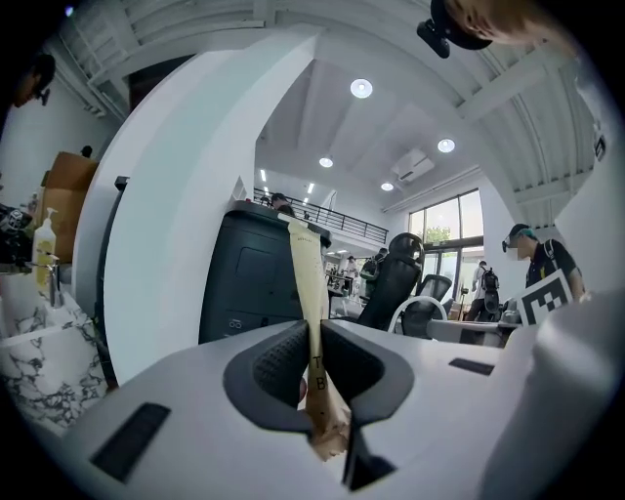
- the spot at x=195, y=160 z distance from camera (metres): 0.24
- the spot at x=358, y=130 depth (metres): 4.10
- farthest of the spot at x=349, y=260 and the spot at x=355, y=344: spot at x=349, y=260
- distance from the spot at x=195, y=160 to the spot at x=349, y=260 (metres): 6.80
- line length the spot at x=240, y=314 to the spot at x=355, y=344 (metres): 0.58
